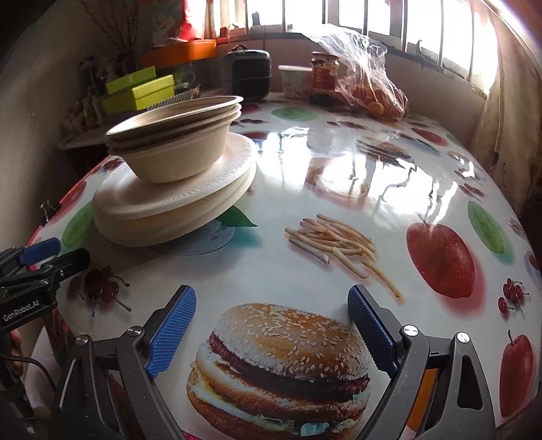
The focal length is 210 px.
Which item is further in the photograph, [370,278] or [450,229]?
[450,229]

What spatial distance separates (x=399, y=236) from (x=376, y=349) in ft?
0.353

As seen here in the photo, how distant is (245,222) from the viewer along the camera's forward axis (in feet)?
0.525

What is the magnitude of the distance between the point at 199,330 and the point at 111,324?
2.64 inches

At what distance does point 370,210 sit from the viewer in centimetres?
16.8

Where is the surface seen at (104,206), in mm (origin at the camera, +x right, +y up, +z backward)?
(-137, 20, -132)

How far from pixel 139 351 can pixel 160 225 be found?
0.086m

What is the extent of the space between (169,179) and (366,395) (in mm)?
202

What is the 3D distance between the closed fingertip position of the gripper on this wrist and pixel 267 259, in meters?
0.019

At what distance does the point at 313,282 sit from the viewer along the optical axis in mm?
124

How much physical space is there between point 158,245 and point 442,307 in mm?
216

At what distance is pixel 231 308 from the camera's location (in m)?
0.113

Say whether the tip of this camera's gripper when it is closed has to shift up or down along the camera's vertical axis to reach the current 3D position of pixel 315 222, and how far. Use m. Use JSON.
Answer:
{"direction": "up", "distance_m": 0.042}

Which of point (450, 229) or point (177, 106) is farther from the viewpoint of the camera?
point (177, 106)

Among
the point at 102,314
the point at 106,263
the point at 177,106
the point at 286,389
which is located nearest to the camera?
the point at 286,389

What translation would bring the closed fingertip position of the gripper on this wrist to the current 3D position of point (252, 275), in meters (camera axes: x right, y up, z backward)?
(-0.012, 0.008, 0.001)

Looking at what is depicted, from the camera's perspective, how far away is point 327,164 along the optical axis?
22.0 centimetres

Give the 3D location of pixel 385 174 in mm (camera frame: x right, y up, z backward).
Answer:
(134, 65, -211)

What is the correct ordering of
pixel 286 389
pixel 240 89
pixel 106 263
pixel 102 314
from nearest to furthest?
pixel 286 389, pixel 102 314, pixel 106 263, pixel 240 89

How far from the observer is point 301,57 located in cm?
53.3

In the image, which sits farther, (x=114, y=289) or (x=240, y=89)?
(x=240, y=89)

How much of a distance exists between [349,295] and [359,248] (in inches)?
1.70

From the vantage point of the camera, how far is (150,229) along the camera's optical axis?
126mm

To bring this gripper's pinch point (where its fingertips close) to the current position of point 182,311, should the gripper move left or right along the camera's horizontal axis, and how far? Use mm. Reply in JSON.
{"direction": "left", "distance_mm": 47}

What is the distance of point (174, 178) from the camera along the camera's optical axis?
0.511ft

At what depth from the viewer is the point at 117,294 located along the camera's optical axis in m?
0.115

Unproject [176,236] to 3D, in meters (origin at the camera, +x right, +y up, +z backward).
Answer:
(-0.066, -0.004, -0.136)
